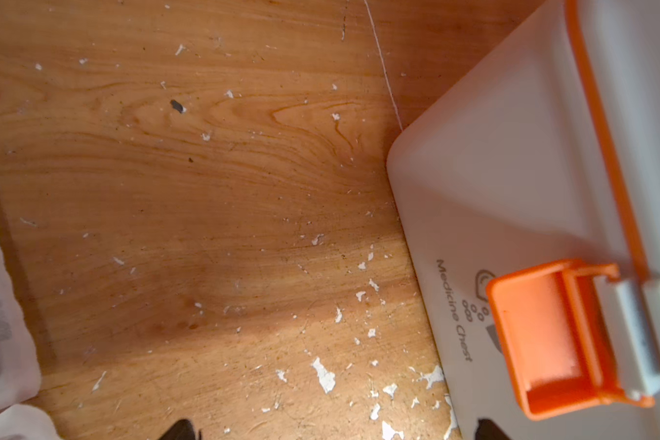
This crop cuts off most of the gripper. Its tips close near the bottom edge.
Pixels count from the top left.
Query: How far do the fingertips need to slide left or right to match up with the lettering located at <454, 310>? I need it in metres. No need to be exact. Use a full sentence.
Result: The arm's lateral step to align the jaws with the lettering located at <454, 310> is 0.07 metres to the right.
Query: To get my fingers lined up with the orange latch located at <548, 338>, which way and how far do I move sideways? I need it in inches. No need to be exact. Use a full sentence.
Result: The lateral shift required before the jaws line up with the orange latch located at <548, 338> is 3 inches to the right.
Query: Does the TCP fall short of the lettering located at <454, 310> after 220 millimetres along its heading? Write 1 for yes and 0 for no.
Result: 0
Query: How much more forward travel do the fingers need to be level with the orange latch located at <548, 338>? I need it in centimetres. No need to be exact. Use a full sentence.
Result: Projected onto the approach axis, the distance from the fingertips to the orange latch located at <548, 338> comes to 3 centimetres.
